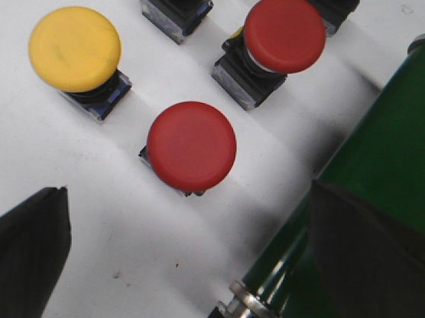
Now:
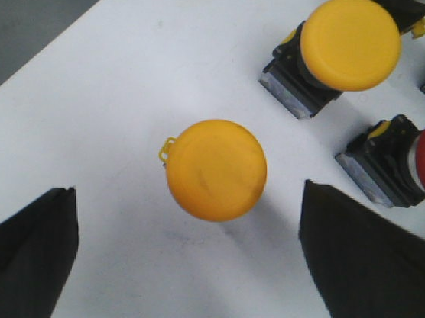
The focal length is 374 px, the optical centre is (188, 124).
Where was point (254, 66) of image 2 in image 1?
[138, 1]
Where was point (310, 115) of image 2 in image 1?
[183, 33]
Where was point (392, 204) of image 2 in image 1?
[255, 103]
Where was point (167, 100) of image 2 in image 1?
hidden
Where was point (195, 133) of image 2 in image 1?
[53, 16]
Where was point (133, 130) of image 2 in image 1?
[24, 61]
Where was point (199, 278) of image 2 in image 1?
[94, 190]
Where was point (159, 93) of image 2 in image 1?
hidden
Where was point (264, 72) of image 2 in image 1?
out of view
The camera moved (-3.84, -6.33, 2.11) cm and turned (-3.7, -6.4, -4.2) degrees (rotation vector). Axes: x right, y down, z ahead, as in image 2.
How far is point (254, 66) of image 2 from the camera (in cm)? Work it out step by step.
Match in image 1: (138, 1)
Lens distortion: small
Corrected for the turn = (138, 1) rotated by (3.7, 6.4, 4.2) degrees = (190, -27)
Parallax in y = -27 - 66 = -93 px
Pixels from centre = -27 - 124 = -151 px
Depth = (focal length * move down - pixels from centre * move ahead) / parallax = (374 * (-6.33) - (-151) * 2.11) / (-93) = (-2367.42 - (-318.61)) / (-93) = -2048.81 / (-93) = 22.0 cm
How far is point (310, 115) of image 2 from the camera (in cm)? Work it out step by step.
Match in image 1: (183, 33)
Lens distortion: small
Corrected for the turn = (183, 33) rotated by (3.7, 6.4, 4.2) degrees = (233, 8)
Parallax in y = 8 - 115 = -107 px
Pixels from centre = 8 - 124 = -116 px
Depth = (focal length * move down - pixels from centre * move ahead) / parallax = (374 * (-6.33) - (-116) * 2.11) / (-107) = (-2367.42 - (-244.76)) / (-107) = -2122.66 / (-107) = 19.8 cm
